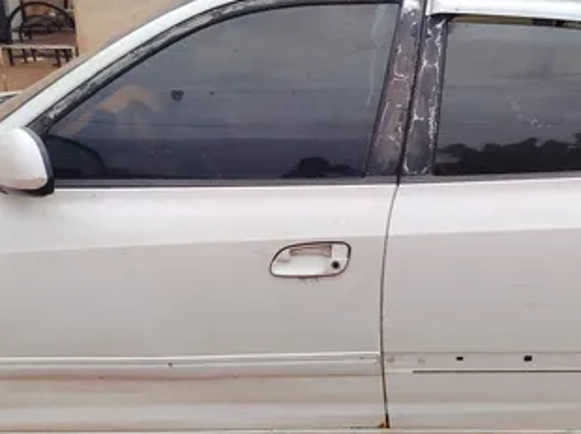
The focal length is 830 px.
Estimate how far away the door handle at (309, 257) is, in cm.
192.9
